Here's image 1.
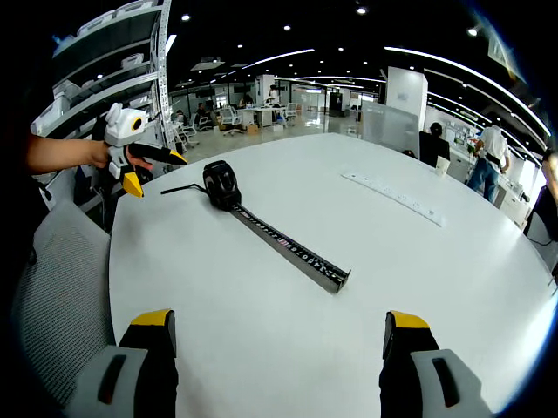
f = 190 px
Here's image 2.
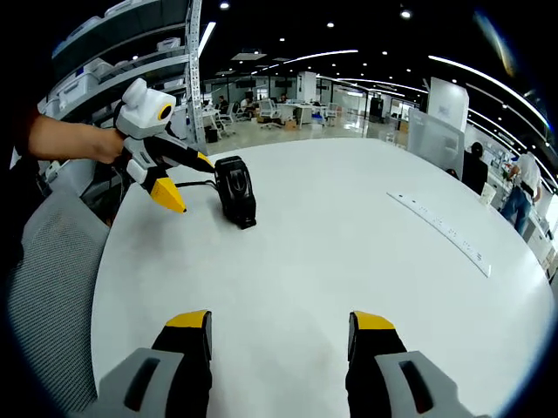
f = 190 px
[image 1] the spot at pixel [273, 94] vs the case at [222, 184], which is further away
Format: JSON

{"value": "spot at pixel [273, 94]"}

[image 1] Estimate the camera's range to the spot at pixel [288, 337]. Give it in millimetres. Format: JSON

{"value_mm": 161}

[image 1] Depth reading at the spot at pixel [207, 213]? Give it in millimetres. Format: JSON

{"value_mm": 333}

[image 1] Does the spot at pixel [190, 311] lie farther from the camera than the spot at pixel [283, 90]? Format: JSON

{"value": false}

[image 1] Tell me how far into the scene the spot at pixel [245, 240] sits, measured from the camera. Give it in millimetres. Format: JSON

{"value_mm": 274}

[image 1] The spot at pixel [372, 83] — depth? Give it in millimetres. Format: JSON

{"value_mm": 4377}

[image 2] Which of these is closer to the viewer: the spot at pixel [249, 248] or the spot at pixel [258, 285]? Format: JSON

{"value": "spot at pixel [258, 285]"}

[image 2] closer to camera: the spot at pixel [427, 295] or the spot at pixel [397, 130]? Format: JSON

{"value": "spot at pixel [427, 295]"}

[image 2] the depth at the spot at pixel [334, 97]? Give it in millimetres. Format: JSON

{"value_mm": 4716}

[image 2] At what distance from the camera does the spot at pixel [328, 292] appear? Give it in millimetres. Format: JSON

{"value_mm": 179}

